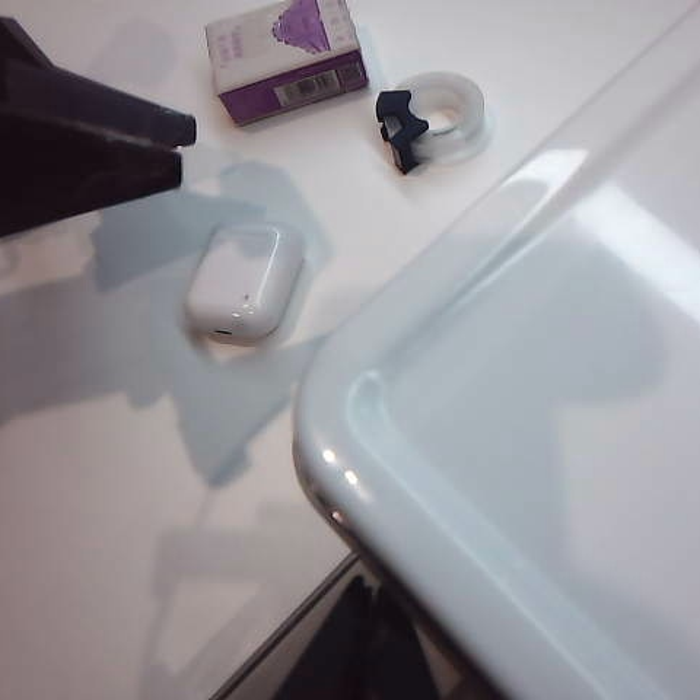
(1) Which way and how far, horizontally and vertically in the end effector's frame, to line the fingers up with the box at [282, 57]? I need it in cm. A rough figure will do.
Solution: 7 to the left, then 3 up
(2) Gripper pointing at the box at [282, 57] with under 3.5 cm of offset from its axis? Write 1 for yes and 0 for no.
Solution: 0
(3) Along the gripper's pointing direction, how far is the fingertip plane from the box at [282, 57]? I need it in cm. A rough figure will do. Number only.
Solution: 29
